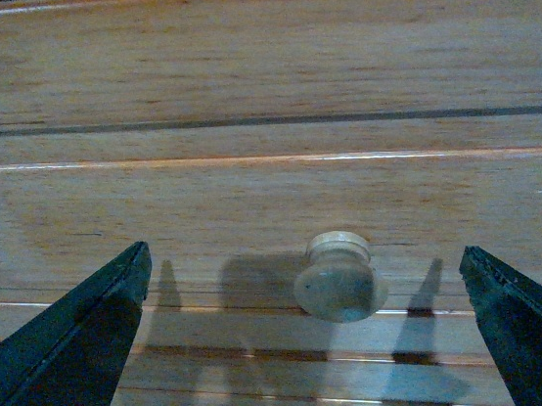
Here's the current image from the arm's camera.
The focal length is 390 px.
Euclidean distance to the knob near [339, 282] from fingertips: 1.4 cm
